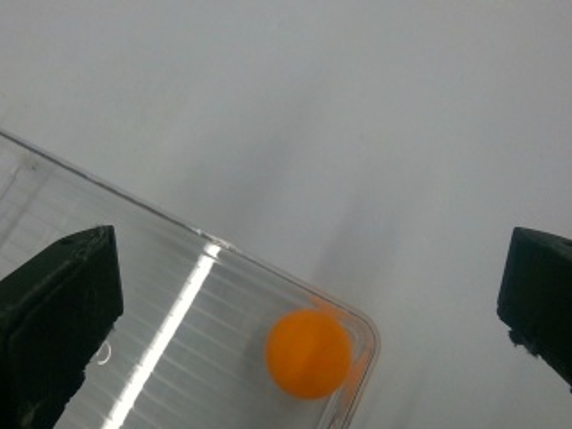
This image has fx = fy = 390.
depth from camera for the tray near (165, 269)
[metres] 0.233 m.
Which is nearest the camera out of the point at (313, 59) and the ball near (308, 353)? The ball near (308, 353).
need distance the tray near (165, 269) to the ball near (308, 353)
[metres] 0.108 m.
Am I right that the point at (211, 217) is closer to the camera than the point at (104, 29), or not? Yes.
Is it the point at (351, 395) or the point at (249, 111) that's farther from the camera? The point at (249, 111).
